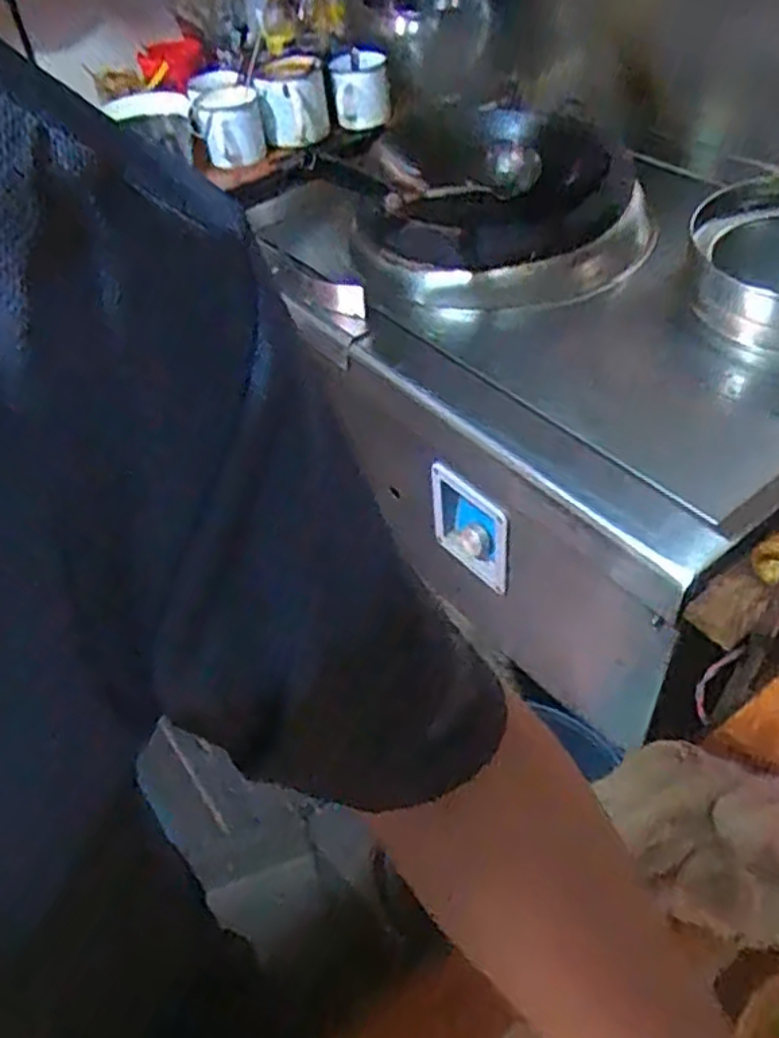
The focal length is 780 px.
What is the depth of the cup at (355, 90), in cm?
131.6
